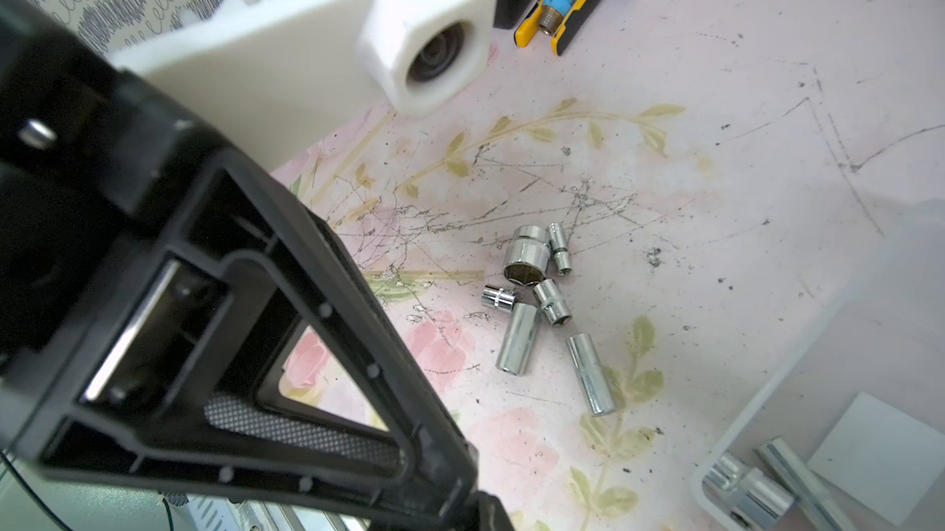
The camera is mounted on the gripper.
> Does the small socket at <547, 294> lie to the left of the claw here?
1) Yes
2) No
2
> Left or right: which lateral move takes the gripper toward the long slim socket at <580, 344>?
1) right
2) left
1
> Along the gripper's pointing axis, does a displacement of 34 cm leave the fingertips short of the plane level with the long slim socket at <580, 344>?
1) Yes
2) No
2
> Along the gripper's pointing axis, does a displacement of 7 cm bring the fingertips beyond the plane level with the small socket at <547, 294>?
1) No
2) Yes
1
